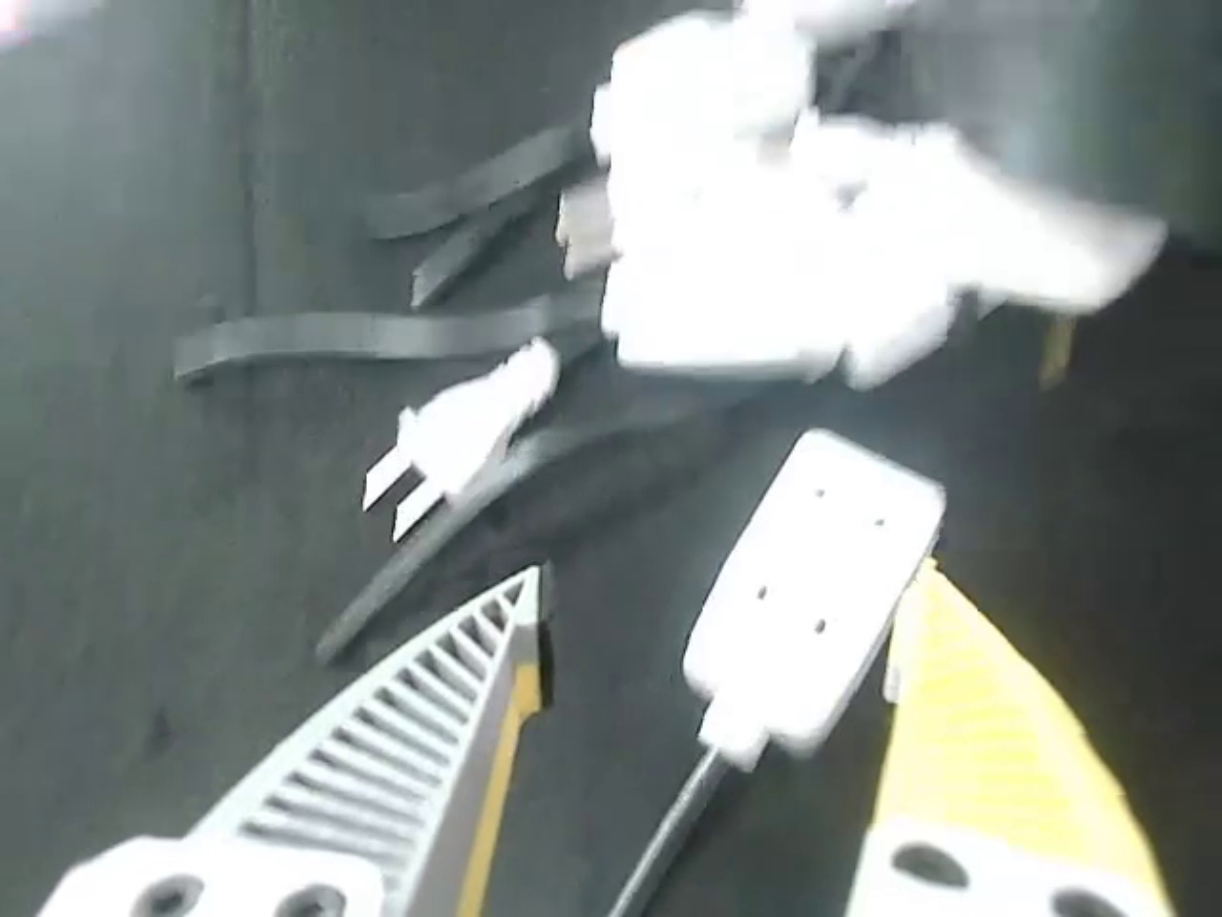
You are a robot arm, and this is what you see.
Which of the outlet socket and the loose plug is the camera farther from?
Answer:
The loose plug sits farther back.
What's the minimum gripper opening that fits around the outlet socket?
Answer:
Just about 0.032 m.
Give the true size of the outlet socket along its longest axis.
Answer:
I'd put the outlet socket at 0.065 m.
